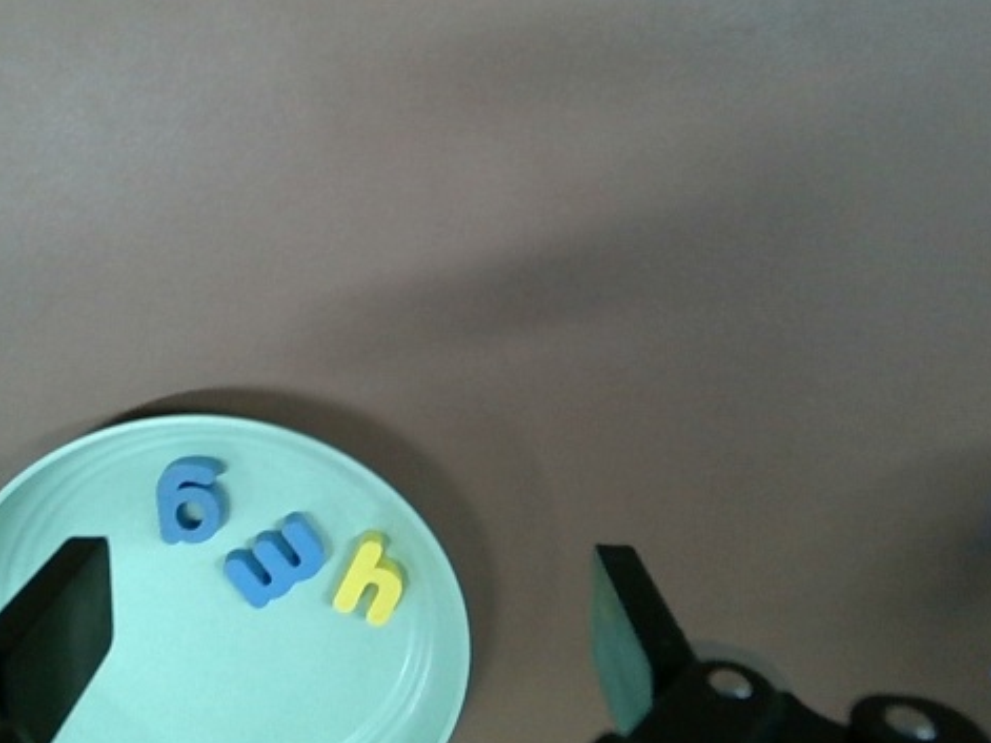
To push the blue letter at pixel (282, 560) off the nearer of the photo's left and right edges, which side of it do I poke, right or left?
Right.
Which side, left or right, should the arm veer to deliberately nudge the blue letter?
Left.
